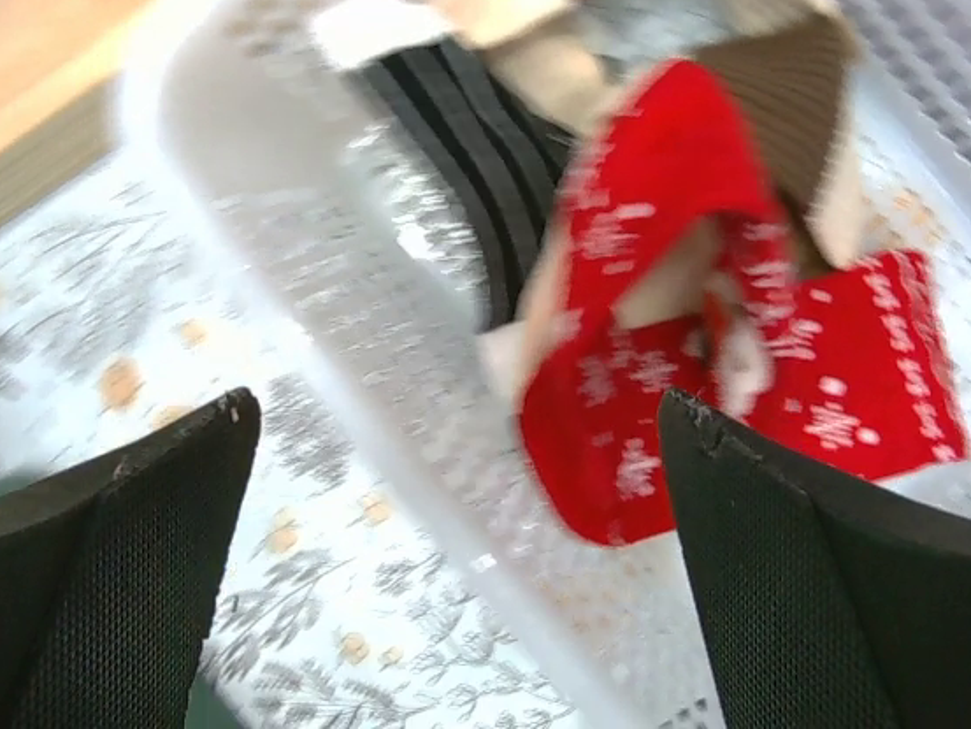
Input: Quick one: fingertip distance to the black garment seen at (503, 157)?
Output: 117 millimeters
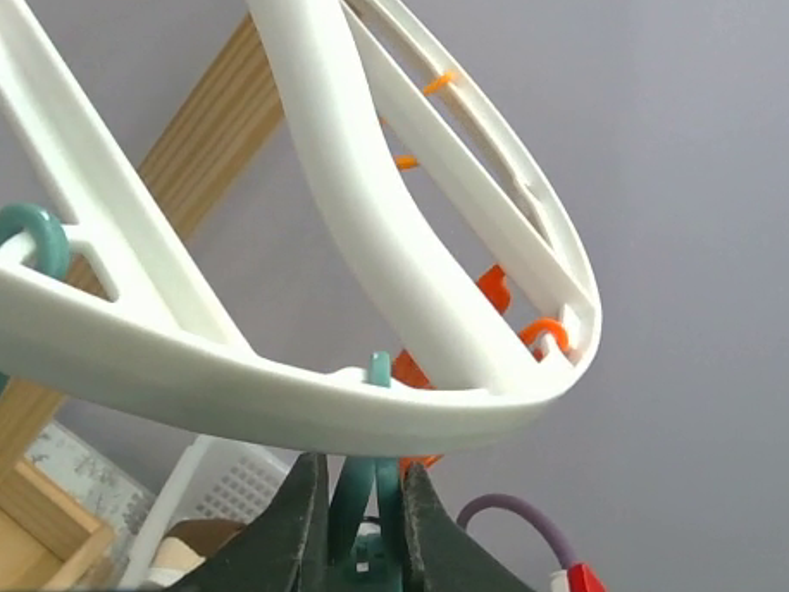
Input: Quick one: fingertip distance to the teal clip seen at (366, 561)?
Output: 26 millimeters
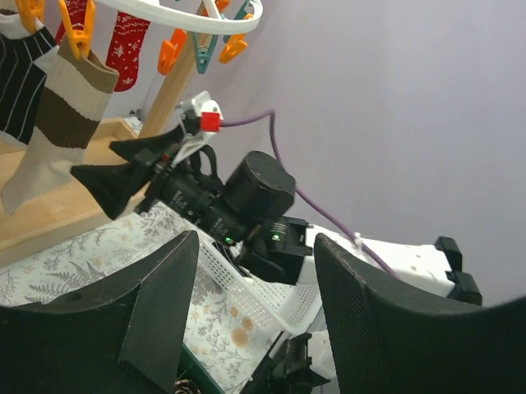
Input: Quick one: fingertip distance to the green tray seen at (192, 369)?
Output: 437 millimeters
